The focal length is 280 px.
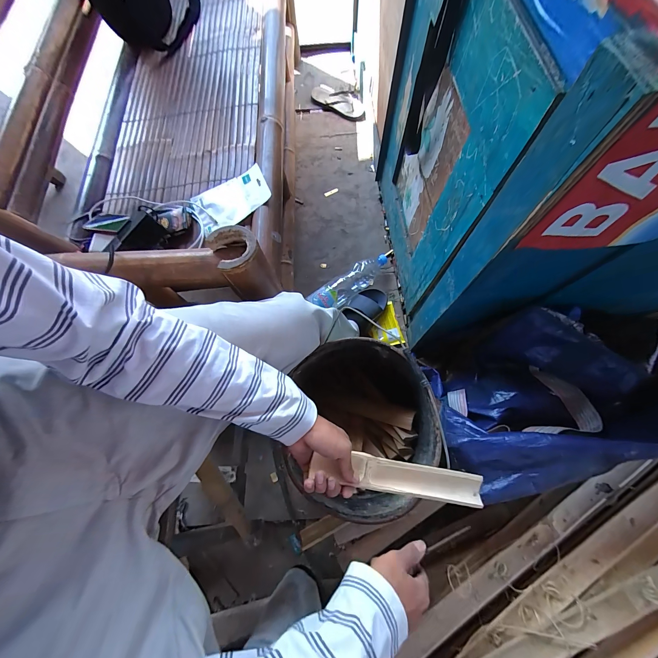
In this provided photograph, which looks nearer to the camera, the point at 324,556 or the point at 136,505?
the point at 136,505

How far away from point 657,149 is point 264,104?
820 mm

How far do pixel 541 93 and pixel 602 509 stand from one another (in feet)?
2.375

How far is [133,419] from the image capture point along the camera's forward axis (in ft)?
1.163

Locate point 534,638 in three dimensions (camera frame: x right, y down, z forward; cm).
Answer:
(34.9, 52.5, 47.4)

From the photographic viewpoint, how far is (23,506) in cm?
27.1

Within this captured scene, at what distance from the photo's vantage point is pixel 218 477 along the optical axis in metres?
0.574

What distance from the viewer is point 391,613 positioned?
0.306 metres

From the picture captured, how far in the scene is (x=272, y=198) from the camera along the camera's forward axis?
65.6cm

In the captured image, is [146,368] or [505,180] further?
[505,180]

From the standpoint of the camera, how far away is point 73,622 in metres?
0.259

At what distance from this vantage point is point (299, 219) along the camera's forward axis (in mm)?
1053

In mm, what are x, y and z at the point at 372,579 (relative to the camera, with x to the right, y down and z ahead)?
(51, 293, 327)

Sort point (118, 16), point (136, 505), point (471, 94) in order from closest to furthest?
point (136, 505) → point (471, 94) → point (118, 16)

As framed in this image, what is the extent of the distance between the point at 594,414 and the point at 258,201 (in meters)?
0.817

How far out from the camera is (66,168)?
1171mm

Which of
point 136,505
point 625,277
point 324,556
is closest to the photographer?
point 136,505

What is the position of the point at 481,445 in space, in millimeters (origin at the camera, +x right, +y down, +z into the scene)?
(267, 204, 489)

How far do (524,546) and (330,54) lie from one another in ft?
6.315

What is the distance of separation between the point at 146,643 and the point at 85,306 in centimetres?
33.7

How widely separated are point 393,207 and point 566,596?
3.262 feet

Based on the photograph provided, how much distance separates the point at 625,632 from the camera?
0.480m
